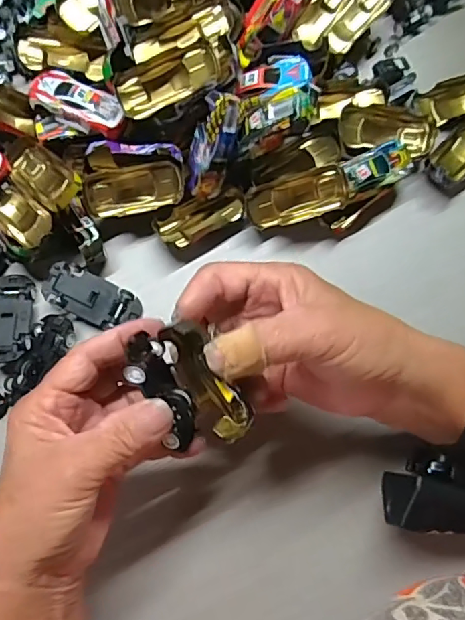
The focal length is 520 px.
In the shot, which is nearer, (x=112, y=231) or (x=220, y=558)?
(x=220, y=558)

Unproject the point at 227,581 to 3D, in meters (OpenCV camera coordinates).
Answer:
(-0.003, 0.166, 0.306)

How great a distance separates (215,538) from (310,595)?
0.210 feet

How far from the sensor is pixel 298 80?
0.342 meters

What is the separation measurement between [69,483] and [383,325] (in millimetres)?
163

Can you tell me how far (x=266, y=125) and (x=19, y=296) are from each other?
0.192 m

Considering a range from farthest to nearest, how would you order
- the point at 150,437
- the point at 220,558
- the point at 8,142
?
the point at 8,142 → the point at 220,558 → the point at 150,437

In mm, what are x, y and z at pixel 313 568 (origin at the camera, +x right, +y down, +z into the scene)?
(49, 156, 307)

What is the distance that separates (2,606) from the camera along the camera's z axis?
21.5cm

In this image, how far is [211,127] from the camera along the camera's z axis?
329 millimetres

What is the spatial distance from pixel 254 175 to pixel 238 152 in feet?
0.103

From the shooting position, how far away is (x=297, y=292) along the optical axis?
265 millimetres

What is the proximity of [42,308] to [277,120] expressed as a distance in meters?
0.191

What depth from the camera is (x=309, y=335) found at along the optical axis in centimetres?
23.8

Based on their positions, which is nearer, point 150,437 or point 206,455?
point 150,437

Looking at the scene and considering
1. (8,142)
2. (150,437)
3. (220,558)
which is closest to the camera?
(150,437)

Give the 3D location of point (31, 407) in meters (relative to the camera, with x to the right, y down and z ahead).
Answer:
(-0.098, 0.047, 0.243)

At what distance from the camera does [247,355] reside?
0.236 meters

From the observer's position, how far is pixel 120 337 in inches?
10.37

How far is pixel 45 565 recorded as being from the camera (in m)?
0.221

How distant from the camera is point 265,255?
1.232 ft

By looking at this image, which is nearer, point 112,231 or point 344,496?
point 344,496

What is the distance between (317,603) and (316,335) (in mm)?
174
